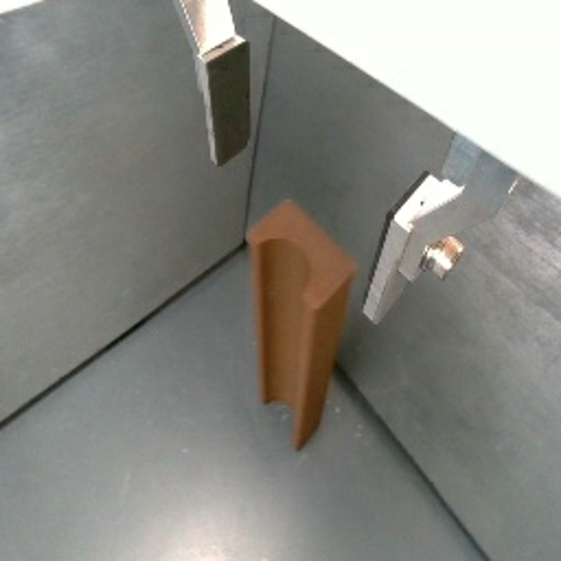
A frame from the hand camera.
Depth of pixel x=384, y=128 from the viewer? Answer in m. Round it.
0.28
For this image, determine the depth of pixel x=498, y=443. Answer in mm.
227
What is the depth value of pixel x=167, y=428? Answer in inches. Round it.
11
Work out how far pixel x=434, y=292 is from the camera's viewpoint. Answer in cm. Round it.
25
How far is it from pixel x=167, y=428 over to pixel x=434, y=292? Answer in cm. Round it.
22
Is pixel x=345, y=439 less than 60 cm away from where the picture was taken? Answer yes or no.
yes
